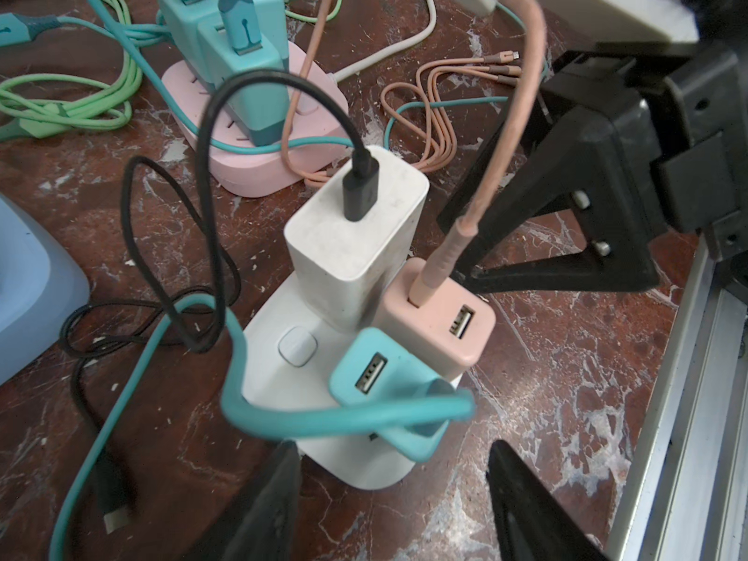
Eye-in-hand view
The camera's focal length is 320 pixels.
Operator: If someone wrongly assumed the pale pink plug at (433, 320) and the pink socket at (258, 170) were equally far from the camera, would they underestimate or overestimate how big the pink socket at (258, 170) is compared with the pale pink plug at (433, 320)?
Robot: underestimate
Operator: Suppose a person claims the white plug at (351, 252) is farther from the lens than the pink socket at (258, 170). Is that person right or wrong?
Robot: wrong
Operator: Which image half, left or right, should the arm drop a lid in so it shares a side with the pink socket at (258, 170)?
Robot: left
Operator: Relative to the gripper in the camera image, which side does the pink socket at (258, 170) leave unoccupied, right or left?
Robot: right
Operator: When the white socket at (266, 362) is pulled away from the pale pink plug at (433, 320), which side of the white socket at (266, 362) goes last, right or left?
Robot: right
